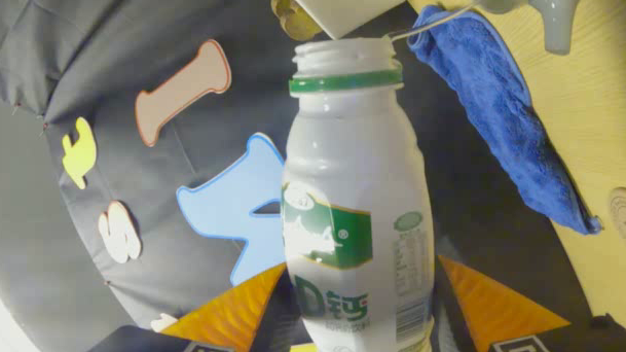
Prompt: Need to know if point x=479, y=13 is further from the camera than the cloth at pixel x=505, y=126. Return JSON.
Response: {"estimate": false}

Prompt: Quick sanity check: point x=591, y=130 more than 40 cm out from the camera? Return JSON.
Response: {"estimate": false}

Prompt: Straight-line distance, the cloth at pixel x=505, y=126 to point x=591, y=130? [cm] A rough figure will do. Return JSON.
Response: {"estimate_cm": 15}

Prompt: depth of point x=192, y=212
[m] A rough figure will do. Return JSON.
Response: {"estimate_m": 0.75}

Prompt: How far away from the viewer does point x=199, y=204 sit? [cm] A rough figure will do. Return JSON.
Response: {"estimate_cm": 74}

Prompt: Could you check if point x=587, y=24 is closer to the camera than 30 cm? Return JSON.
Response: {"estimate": true}

